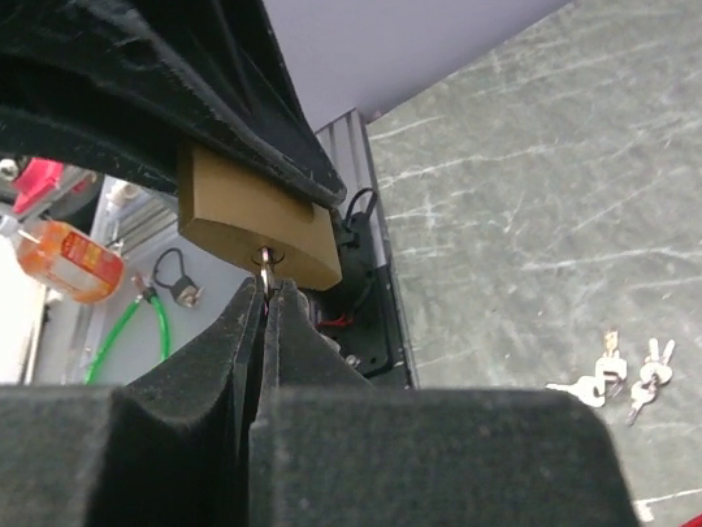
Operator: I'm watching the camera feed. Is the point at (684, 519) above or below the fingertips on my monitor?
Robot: Below
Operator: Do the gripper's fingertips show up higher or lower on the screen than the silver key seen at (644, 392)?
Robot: Higher
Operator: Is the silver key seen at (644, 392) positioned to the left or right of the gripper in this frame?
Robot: Right
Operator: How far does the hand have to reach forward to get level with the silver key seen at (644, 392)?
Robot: 7.4 centimetres
